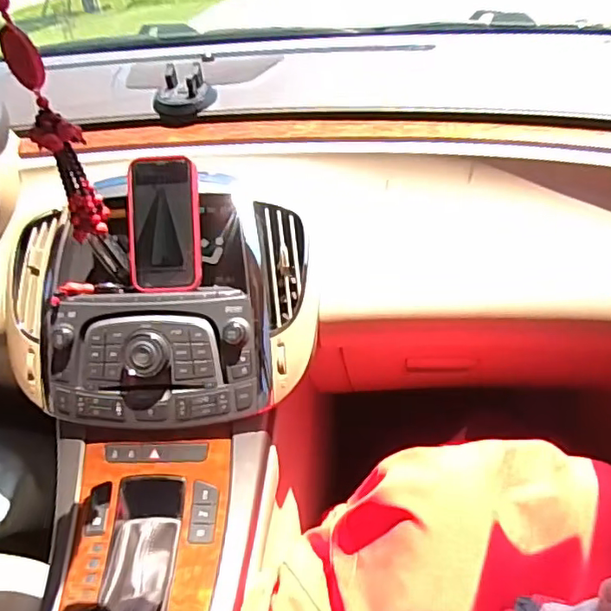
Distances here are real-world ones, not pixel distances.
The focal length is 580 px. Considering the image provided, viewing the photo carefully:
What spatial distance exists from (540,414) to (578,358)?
34.2 centimetres

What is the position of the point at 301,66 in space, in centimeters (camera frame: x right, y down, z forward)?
(-0.3, -35.9, 91.2)

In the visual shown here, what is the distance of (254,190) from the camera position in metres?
0.715

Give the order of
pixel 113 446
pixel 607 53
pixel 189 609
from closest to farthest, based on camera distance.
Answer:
pixel 189 609 < pixel 113 446 < pixel 607 53

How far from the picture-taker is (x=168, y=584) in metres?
0.611

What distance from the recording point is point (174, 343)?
0.663 metres

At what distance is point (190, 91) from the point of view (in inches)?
31.44

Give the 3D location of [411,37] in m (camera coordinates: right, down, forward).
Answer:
(0.183, -0.452, 1.012)

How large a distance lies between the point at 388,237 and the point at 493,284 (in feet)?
0.456

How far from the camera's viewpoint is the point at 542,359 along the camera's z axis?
2.363 feet

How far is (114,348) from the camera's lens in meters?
0.684

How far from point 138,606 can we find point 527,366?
53.2 centimetres

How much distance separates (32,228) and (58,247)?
2.61 inches

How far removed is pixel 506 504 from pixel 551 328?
282mm

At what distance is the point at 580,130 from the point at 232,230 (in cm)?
42.9

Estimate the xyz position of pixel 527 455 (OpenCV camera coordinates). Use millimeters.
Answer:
(210, 142, 521)

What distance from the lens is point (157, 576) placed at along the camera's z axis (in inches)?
24.19

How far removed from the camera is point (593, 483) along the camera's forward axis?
0.492 metres

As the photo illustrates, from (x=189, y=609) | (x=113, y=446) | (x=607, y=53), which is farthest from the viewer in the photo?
(x=607, y=53)

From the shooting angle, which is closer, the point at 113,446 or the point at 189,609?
the point at 189,609

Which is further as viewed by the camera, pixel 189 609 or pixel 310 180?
pixel 310 180

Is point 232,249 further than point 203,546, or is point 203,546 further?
point 232,249

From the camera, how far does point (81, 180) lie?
54.2 cm
